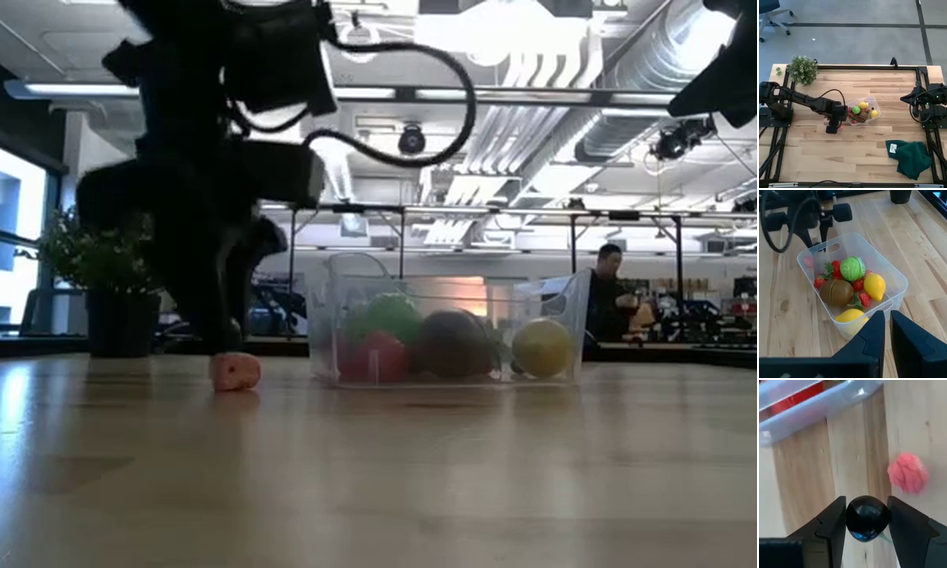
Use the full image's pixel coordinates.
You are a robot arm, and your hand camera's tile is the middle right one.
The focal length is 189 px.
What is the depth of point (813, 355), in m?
0.325
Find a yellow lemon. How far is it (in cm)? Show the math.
Position in the image: (874, 285)
Edges: (870, 297), (878, 274)
Span in the image = sqrt((878 - 870)**2 + (297 - 274)**2) = 24 px
Actual span ~ 4.3 cm
Depth = focal length * actual span / span in the image = 189 * 4.3 / 24 = 33.9 cm
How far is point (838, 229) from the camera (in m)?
0.561
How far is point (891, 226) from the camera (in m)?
0.560
